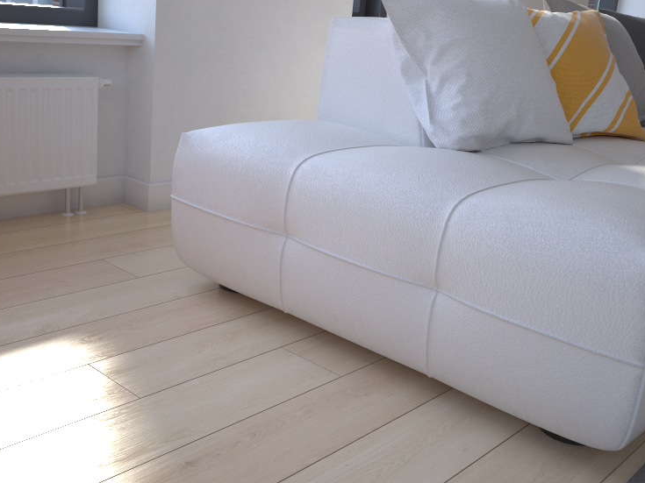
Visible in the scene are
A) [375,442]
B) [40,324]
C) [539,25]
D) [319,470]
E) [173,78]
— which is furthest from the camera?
[173,78]

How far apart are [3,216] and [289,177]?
1.20 meters

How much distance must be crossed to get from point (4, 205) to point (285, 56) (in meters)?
1.20

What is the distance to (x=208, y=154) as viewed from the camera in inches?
74.8

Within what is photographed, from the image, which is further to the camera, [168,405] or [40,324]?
[40,324]

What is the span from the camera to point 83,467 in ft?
4.12

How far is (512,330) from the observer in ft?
4.56

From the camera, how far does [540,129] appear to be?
2086mm

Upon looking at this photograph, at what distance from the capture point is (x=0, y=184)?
2346 millimetres

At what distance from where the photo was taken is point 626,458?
1433 mm

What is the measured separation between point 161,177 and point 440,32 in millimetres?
1192

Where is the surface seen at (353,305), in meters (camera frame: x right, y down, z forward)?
(0.07, 0.14, 1.65)

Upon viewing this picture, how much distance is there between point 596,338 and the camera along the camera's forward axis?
1.29 meters

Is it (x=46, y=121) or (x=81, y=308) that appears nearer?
(x=81, y=308)

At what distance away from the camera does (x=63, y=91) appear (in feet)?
7.92

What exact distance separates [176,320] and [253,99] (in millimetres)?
1335

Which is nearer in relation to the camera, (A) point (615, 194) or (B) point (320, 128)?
(A) point (615, 194)

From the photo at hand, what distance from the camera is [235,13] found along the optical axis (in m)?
2.79

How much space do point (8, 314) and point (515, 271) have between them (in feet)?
3.76

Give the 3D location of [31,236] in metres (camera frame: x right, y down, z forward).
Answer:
(-0.88, -0.02, 2.34)

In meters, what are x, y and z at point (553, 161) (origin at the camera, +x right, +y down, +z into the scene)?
(0.58, -0.20, 1.94)

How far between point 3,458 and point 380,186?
848mm

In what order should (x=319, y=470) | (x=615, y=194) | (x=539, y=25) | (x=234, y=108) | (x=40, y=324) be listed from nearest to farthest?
(x=319, y=470) → (x=615, y=194) → (x=40, y=324) → (x=539, y=25) → (x=234, y=108)
